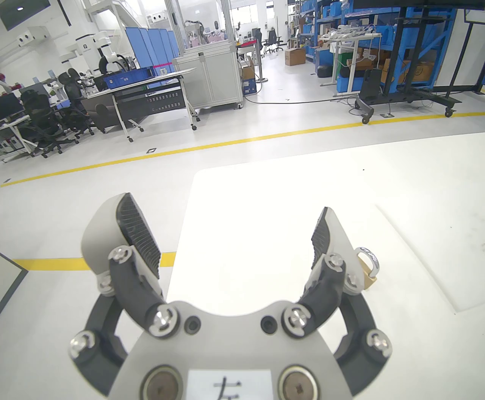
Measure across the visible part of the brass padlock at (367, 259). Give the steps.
True size ≈ 4.6 cm
Endpoints: (365, 247), (373, 283)
Apparent size = √((373 − 365)² + (283 − 247)²) = 37 px
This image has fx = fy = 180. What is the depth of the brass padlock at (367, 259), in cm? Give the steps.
Distance = focal length × true size / apparent size = 180 × 4.6 / 37 = 22.4 cm
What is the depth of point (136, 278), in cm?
7.4
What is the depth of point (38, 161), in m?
2.931
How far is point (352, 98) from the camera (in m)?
2.486
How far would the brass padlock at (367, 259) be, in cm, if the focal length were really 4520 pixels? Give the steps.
Distance = focal length × true size / apparent size = 4520 × 4.6 / 37 = 561.9 cm
